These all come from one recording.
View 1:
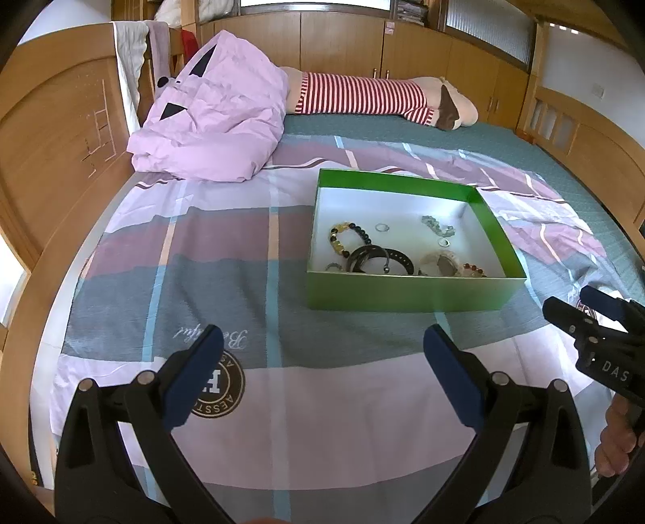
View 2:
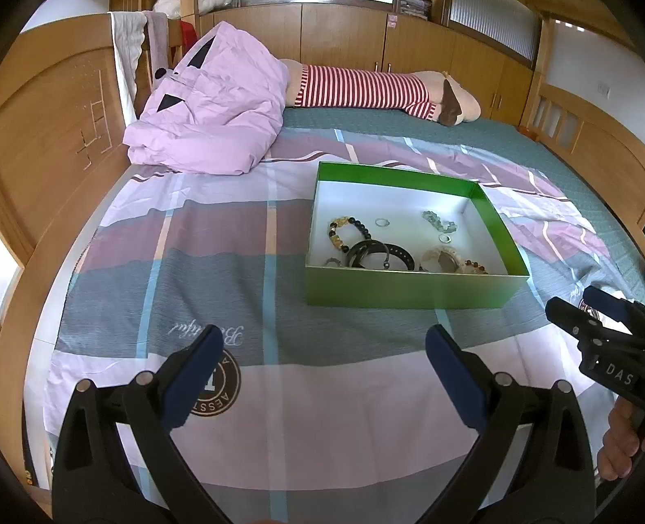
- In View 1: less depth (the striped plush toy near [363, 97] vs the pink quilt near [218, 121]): pink quilt
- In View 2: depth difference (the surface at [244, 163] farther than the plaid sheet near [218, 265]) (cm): 12.0
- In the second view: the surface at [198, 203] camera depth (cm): 39.8
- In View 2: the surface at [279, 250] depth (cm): 33.7
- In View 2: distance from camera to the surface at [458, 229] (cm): 37.8
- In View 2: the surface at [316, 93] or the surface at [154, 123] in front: surface at [154, 123]
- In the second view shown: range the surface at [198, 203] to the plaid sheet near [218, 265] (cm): 15.9
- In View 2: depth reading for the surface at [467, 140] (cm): 72.2
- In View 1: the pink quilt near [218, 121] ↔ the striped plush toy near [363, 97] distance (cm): 59.6
